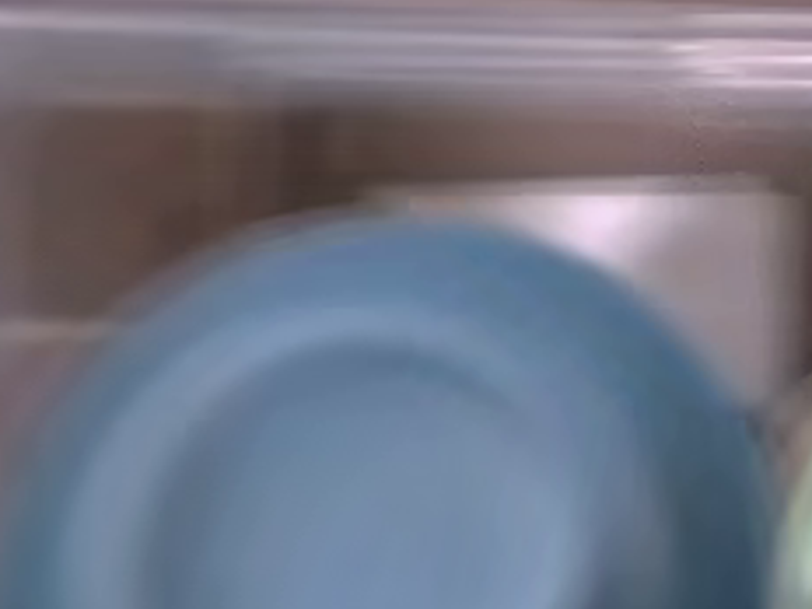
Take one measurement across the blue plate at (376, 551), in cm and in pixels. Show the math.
Actual size ~ 19.1 cm
Edge pixels: (1, 502), (768, 502)
Size in pixels = 768 - 1 = 767 px
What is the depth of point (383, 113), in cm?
34.5
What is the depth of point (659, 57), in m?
0.354
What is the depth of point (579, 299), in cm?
29.3
